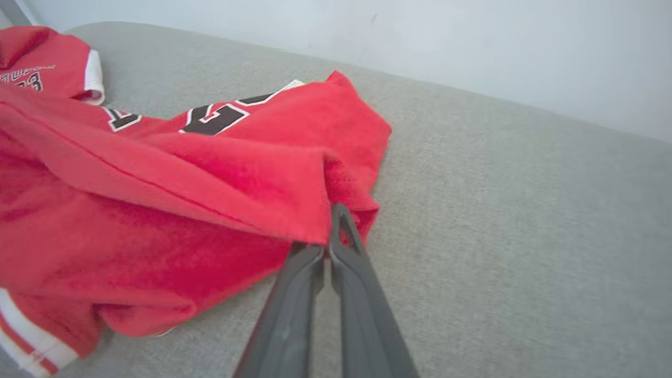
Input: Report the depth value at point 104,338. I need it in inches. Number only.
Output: 5.7
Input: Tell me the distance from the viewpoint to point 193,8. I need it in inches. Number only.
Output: 21.5
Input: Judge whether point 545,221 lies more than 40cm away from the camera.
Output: Nope.
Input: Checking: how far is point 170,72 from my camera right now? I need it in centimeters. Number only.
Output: 29.7
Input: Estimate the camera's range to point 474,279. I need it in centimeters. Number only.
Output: 16.3
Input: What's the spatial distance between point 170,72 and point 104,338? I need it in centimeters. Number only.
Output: 26.2
